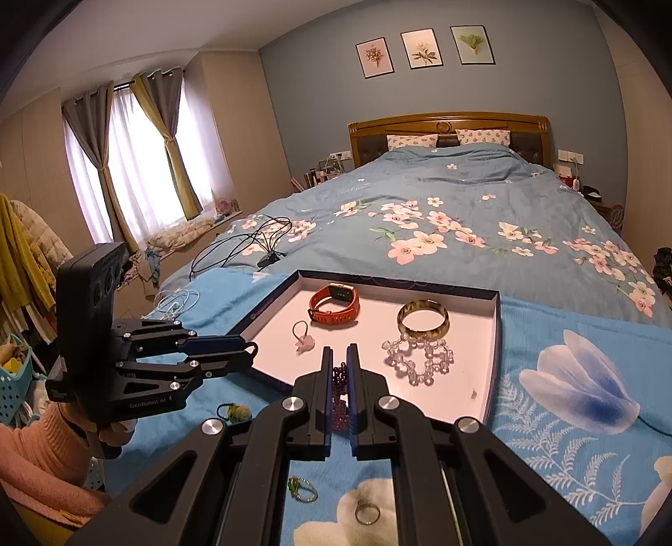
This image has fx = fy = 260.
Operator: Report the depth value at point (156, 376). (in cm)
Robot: About 14.1 cm
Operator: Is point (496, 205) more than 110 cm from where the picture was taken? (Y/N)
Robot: N
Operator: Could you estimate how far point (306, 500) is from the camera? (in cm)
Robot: About 15.2 cm
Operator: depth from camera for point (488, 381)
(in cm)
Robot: About 20.1 cm
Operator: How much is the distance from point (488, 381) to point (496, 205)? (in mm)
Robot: About 880 mm
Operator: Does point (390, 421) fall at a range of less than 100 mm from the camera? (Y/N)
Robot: Y
